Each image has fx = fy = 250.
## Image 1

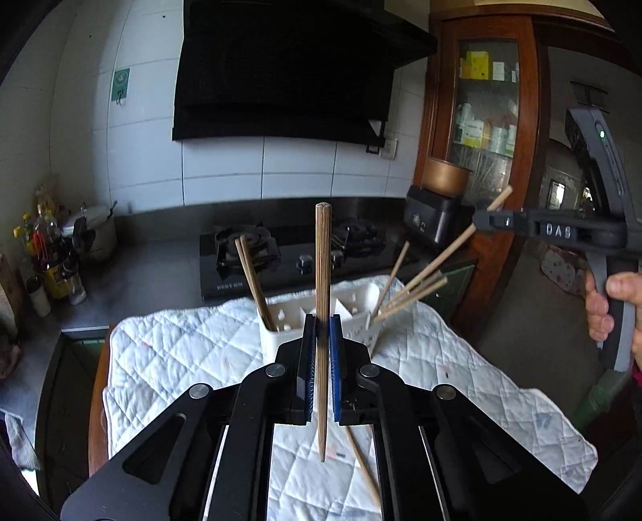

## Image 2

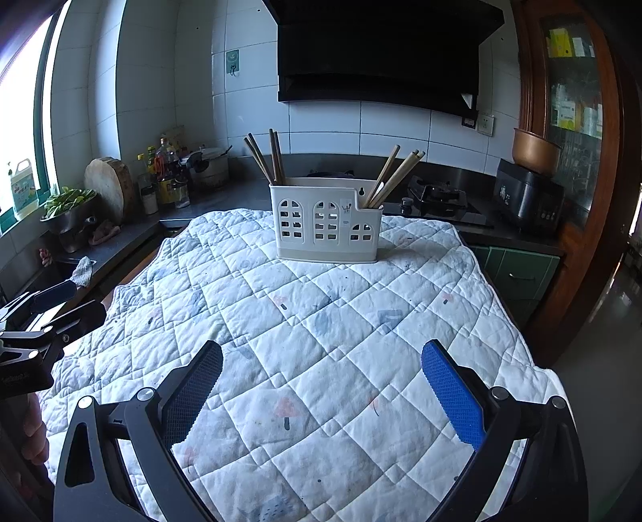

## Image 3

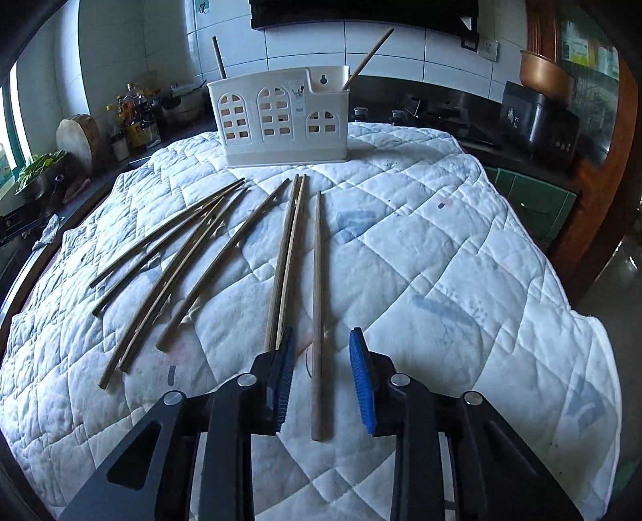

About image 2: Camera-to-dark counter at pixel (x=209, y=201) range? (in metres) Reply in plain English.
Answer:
The camera sees the dark counter at pixel (x=209, y=201) at a depth of 0.884 m.
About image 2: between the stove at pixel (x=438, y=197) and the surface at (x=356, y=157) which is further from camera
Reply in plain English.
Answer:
Of the stove at pixel (x=438, y=197) and the surface at (x=356, y=157), the more remote from the camera is the surface at (x=356, y=157).
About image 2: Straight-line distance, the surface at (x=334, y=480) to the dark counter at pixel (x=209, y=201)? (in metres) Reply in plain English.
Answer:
As the crow flies, the surface at (x=334, y=480) to the dark counter at pixel (x=209, y=201) is 0.972 m.
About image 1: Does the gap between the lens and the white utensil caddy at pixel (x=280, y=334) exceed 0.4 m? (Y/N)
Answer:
N.
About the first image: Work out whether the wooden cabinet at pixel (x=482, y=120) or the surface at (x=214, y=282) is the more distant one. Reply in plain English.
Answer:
When the wooden cabinet at pixel (x=482, y=120) and the surface at (x=214, y=282) are compared by camera distance, the farther is the wooden cabinet at pixel (x=482, y=120).
